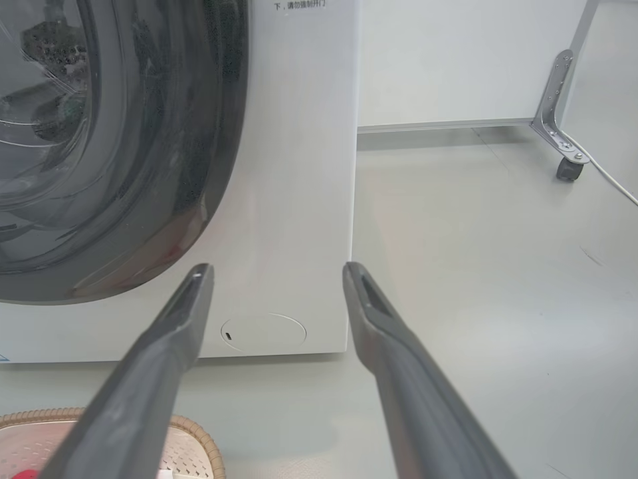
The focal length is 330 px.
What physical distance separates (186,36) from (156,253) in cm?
18.3

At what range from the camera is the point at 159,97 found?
22.1 centimetres

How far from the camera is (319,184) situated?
0.985 feet

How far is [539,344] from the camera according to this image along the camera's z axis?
1.692 feet

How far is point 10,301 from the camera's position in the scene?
1.046 ft

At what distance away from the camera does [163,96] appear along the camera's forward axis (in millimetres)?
220

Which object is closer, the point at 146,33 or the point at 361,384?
the point at 146,33

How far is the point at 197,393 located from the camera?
0.471 metres

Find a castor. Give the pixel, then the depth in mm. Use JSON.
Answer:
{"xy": [567, 169], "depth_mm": 824}

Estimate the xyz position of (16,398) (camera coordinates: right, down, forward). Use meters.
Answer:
(-0.490, 0.255, 0.452)

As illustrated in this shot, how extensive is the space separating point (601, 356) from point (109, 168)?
0.678m

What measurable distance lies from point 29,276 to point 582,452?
66.8cm

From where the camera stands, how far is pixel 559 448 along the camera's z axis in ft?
1.316

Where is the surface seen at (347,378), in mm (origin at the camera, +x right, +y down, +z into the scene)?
(44, 214, 490)

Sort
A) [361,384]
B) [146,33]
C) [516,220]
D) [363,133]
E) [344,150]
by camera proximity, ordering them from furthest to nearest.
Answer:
1. [363,133]
2. [516,220]
3. [361,384]
4. [344,150]
5. [146,33]

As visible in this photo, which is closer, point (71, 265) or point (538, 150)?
point (71, 265)

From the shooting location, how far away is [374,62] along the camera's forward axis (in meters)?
0.824

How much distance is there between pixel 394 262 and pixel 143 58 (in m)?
0.557
